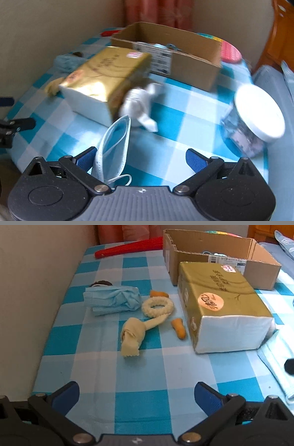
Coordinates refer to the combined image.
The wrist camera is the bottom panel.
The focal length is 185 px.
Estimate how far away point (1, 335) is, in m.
0.155
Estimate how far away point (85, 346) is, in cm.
24.2
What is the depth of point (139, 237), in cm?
55.3
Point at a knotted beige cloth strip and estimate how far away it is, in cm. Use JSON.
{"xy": [134, 335], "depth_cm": 21.4}
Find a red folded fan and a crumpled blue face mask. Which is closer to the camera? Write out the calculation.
Red folded fan: pixel (129, 247), depth ≈ 43.8 cm
Crumpled blue face mask: pixel (113, 298), depth ≈ 26.7 cm
Comparison: 26.7 < 43.8
Closer: crumpled blue face mask
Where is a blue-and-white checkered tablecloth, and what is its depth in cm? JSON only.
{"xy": [139, 406], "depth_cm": 18.1}
